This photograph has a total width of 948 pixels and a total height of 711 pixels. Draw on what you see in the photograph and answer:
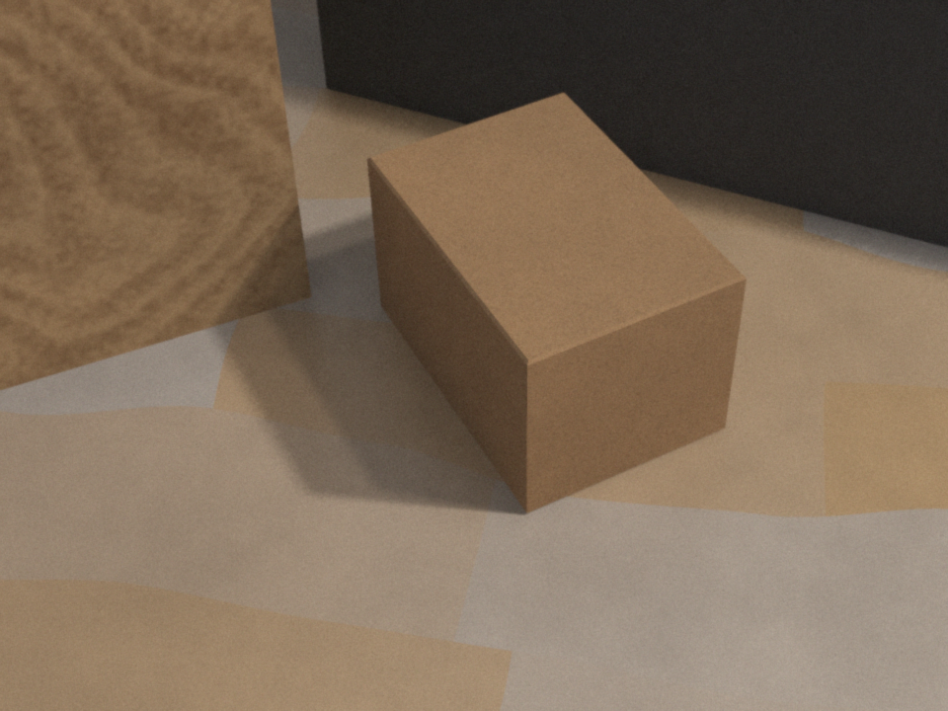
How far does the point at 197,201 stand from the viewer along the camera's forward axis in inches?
16.50

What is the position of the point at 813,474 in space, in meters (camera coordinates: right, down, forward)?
(0.093, 0.032, 0.406)

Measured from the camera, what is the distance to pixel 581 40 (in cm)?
47.7

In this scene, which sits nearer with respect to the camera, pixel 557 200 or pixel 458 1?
pixel 557 200

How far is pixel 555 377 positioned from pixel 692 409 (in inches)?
2.18

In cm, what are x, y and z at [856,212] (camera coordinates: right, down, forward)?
(12.2, -4.6, 47.6)

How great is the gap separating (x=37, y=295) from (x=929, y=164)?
0.876 feet

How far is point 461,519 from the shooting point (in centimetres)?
39.8

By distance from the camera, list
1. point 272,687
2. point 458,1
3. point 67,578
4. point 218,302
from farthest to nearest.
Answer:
point 458,1 > point 218,302 > point 67,578 > point 272,687

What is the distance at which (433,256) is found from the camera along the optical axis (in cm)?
39.3

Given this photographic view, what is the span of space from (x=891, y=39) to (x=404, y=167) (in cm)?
14.6

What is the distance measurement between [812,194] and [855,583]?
0.148 meters

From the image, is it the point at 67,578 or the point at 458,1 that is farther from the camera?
the point at 458,1

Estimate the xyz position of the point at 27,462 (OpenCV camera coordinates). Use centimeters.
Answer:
(-12.5, 3.0, 41.6)

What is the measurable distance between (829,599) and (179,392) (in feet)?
0.629

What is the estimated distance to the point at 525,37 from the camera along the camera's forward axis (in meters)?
0.485

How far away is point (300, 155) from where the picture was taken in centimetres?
51.1

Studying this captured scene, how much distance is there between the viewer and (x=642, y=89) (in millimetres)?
479

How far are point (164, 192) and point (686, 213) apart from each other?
0.561ft

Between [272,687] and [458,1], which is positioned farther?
[458,1]

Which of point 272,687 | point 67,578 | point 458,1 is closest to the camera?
point 272,687

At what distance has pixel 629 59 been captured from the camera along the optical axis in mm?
473

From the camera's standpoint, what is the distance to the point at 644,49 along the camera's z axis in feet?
1.537
